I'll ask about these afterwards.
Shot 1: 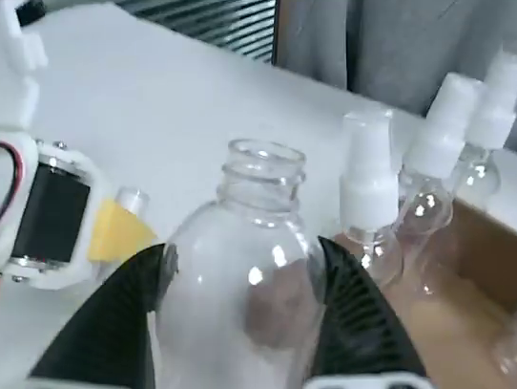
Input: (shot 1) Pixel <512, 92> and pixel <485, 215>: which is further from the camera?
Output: pixel <485, 215>
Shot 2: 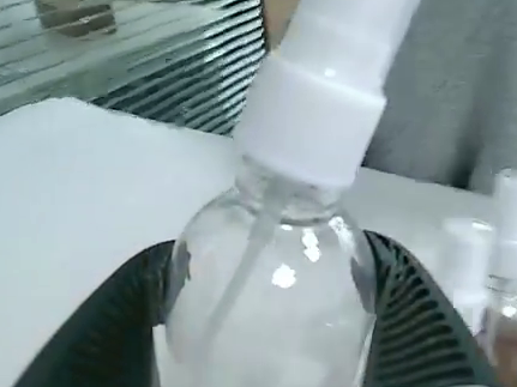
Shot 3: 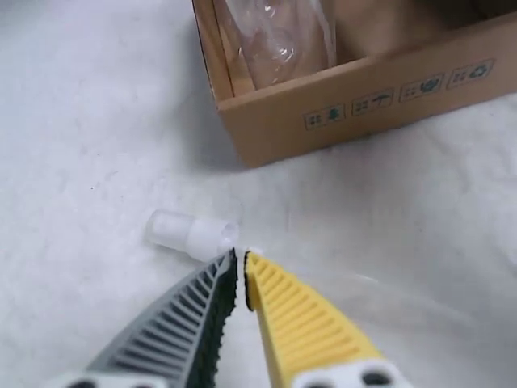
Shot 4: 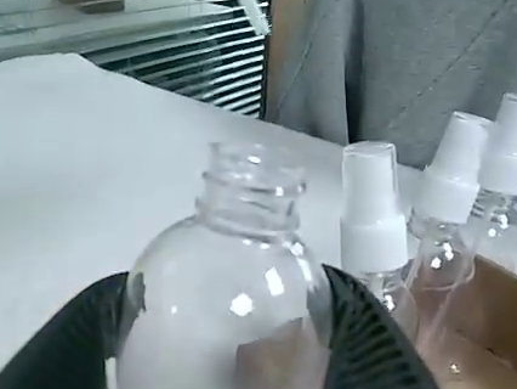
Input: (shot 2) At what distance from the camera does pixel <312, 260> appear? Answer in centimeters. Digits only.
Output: 10.3
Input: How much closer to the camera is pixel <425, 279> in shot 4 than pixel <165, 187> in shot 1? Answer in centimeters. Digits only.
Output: 13.1
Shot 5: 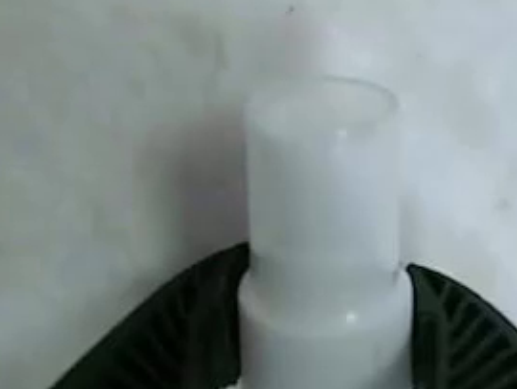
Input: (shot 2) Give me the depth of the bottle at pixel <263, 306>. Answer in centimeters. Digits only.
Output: 10.3
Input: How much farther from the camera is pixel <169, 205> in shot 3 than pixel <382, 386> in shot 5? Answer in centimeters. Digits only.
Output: 7.9
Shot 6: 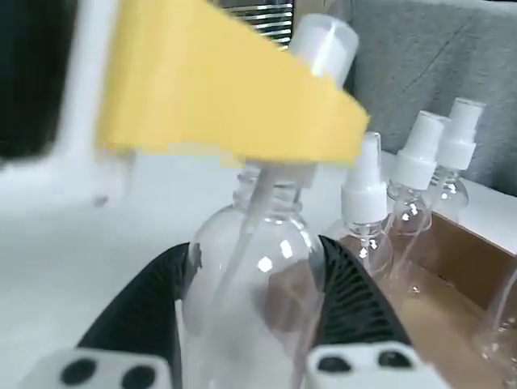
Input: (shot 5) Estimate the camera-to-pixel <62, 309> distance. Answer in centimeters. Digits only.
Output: 15.7
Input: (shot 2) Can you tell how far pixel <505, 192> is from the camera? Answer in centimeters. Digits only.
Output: 21.5
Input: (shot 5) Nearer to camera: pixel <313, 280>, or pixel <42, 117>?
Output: pixel <313, 280>
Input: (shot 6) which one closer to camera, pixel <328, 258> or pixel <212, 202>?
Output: pixel <328, 258>
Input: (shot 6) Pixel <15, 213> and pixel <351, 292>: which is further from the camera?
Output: pixel <15, 213>
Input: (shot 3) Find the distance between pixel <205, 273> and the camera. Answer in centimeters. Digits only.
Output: 11.7
